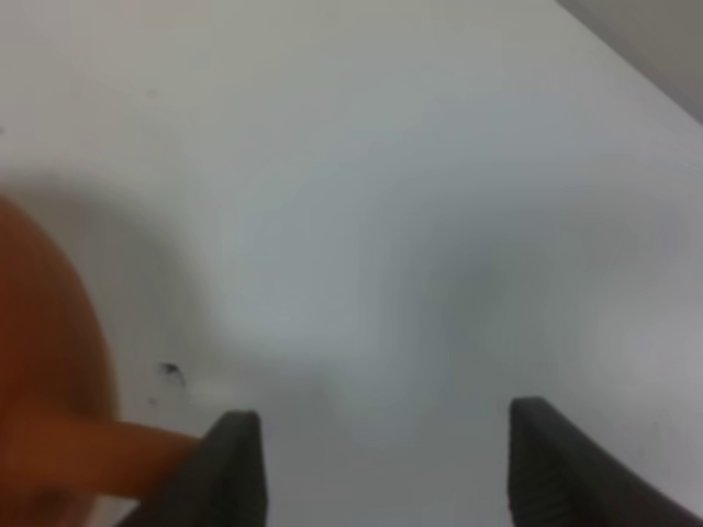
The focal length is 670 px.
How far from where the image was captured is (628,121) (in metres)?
0.263

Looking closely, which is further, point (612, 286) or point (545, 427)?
point (612, 286)

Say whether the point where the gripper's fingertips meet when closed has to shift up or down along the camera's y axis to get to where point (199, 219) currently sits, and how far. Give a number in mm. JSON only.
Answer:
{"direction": "up", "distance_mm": 43}

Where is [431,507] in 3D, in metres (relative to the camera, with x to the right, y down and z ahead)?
(0.022, 0.069, 0.191)

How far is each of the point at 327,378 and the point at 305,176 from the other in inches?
2.42

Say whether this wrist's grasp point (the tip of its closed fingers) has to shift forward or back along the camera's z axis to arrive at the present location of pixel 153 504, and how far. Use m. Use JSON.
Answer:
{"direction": "back", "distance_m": 0.033}

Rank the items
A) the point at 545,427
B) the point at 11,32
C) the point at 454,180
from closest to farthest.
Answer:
the point at 545,427 → the point at 11,32 → the point at 454,180

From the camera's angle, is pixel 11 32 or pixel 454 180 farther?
pixel 454 180

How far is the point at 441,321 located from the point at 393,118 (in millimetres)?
69

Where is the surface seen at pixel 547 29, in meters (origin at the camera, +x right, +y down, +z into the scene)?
(0.074, -0.091, 0.260)

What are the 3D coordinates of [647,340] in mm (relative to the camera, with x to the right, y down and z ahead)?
(103, 27, 237)

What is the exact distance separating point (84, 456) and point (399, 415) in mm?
108

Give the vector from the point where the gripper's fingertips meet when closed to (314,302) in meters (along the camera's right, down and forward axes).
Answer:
(-0.014, -0.019, 0.074)

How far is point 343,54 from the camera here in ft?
0.726

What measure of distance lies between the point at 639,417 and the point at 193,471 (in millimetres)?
179

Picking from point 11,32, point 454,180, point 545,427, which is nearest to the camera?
point 545,427

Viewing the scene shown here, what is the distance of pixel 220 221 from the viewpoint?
190 mm

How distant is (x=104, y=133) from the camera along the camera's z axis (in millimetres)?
185

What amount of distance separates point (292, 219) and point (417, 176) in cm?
4.7

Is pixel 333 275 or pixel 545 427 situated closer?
pixel 545 427

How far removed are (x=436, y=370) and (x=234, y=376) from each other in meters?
0.062

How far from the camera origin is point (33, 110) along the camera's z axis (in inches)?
7.08

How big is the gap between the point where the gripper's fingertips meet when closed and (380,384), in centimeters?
7.5

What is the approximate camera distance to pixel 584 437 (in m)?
0.098

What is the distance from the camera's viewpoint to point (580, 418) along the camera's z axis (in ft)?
0.715

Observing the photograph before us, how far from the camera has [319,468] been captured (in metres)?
0.182

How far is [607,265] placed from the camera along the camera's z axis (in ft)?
0.785
